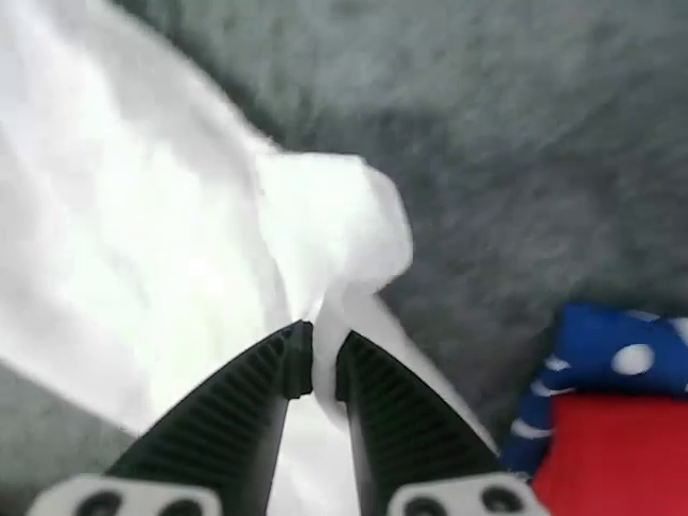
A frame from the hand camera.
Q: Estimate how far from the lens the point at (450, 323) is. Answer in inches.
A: 7.1 in.
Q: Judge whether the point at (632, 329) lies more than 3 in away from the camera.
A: Yes.
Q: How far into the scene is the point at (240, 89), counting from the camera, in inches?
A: 5.7 in.
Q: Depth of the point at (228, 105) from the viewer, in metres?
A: 0.146 m.
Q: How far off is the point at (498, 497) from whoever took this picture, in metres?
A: 0.075 m.
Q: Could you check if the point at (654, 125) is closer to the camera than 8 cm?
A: No.
